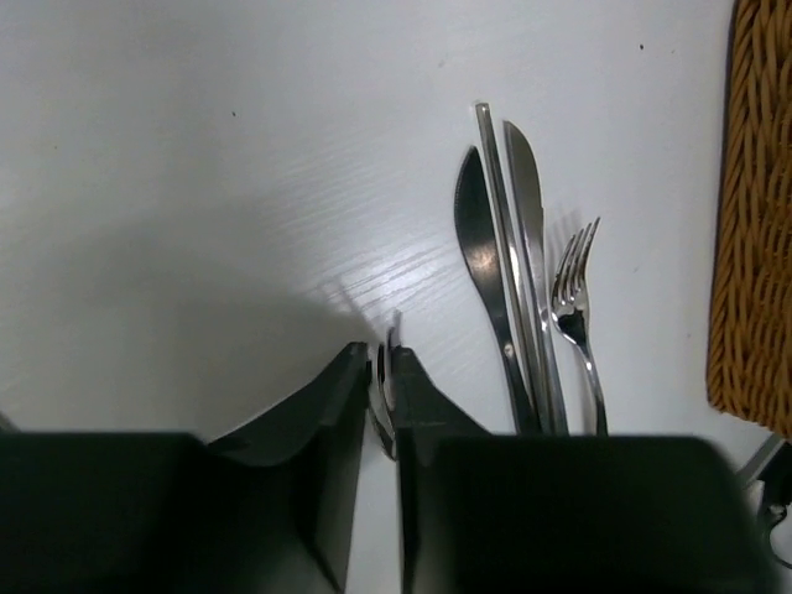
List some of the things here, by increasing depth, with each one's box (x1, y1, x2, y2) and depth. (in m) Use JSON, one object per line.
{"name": "silver table knife", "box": [454, 147, 542, 434], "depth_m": 0.168}
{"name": "silver table knife", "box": [505, 121, 568, 434], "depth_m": 0.183}
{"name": "brown wicker basket", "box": [708, 0, 792, 438], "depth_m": 0.279}

